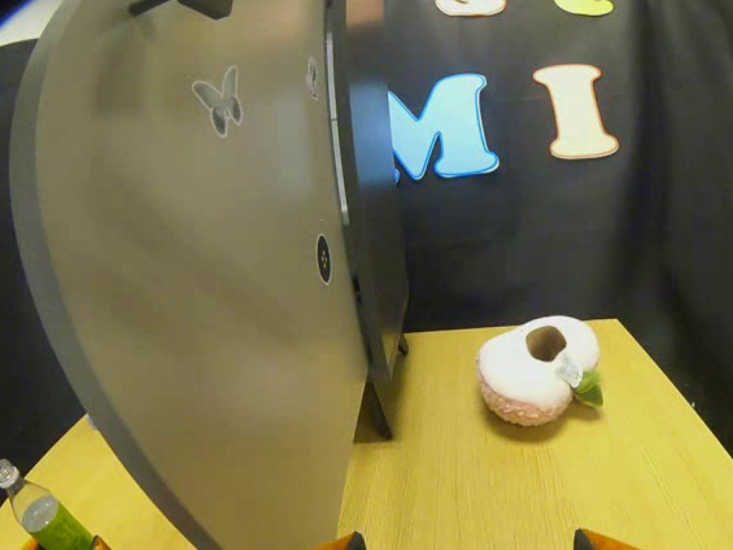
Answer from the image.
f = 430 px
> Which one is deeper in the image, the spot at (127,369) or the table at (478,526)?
Between the table at (478,526) and the spot at (127,369), the object deeper in the scene is the table at (478,526).
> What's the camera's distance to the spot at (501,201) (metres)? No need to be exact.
From the lens, the spot at (501,201) is about 0.83 m away.
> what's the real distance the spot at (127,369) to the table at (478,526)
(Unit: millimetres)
The straight-line distance between the spot at (127,369) and the table at (478,526) is 405 mm.
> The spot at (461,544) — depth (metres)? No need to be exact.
The spot at (461,544) sits 0.33 m from the camera.
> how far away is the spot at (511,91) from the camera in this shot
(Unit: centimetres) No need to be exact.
The spot at (511,91) lies at roughly 81 cm from the camera.
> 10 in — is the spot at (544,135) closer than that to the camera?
No
